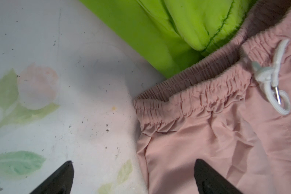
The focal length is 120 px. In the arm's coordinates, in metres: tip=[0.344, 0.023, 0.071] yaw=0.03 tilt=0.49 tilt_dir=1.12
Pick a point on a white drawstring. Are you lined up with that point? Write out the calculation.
White drawstring: pixel (274, 80)
Spot straight below the gripper: (120, 134)
Gap right in the picture ≈ 0.134 m
Gap up in the picture ≈ 0.061 m
Picture right, in the arm's axes = (cos(yaw), sin(yaw)) = (cos(0.03), sin(0.03)) = (1.000, 0.030)
Picture up, in the arm's axes = (-sin(yaw), cos(yaw)) = (-0.030, 1.000)
Move = gap right · picture right + gap up · picture up = 0.134 · (1.000, 0.030) + 0.061 · (-0.030, 1.000) = (0.132, 0.065) m
Goal = tip + move = (0.344, 0.023) + (0.132, 0.065) = (0.476, 0.088) m
Distance to move = √(0.132² + 0.065²) = 0.147 m
Lined up (within 0.02 m)? 0.147 ≥ 0.02, so no
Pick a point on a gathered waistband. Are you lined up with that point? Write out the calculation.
Gathered waistband: pixel (190, 96)
Spot straight below the gripper: (120, 134)
Gap right in the picture ≈ 0.065 m
Gap up in the picture ≈ 0.046 m
Picture right, in the arm's axes = (cos(yaw), sin(yaw)) = (cos(0.03), sin(0.03)) = (1.000, 0.030)
Picture up, in the arm's axes = (-sin(yaw), cos(yaw)) = (-0.030, 1.000)
Move = gap right · picture right + gap up · picture up = 0.065 · (1.000, 0.030) + 0.046 · (-0.030, 1.000) = (0.064, 0.048) m
Goal = tip + move = (0.344, 0.023) + (0.064, 0.048) = (0.408, 0.071) m
Distance to move = √(0.064² + 0.048²) = 0.080 m
Lined up (within 0.02 m)? 0.080 ≥ 0.02, so no
